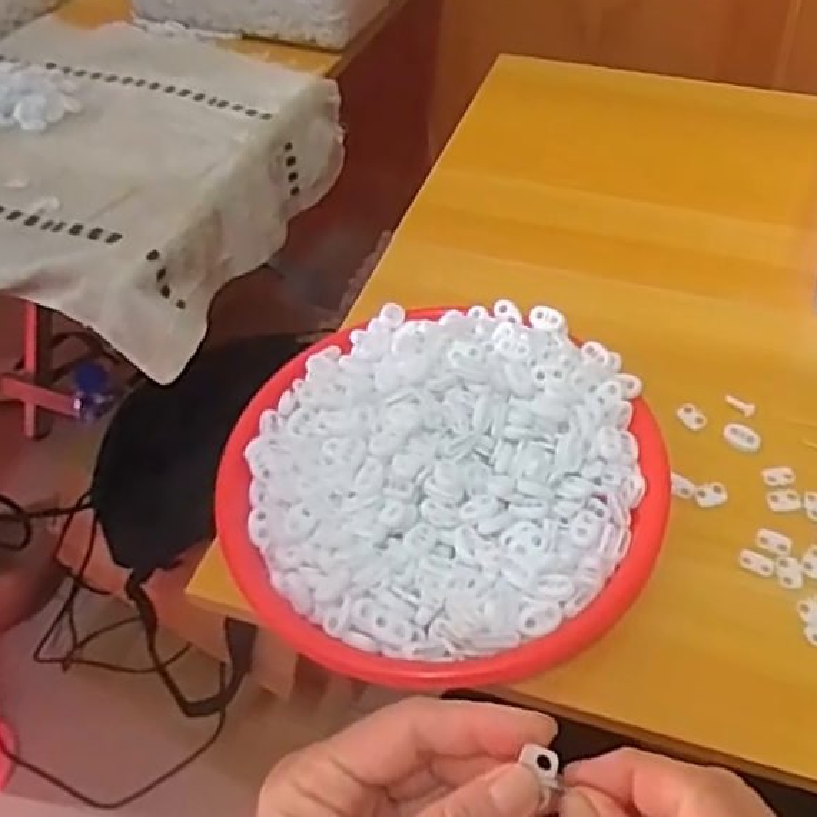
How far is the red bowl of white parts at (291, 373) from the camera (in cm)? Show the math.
Opposite edges: (214, 502), (671, 502)
Physical span: about 25.8 cm
Apparent span = 671 - 214 = 457 px
Focal length: about 880 px
Distance = focal length * physical span / apparent span = 880 * 25.8 / 457 = 49.7 cm
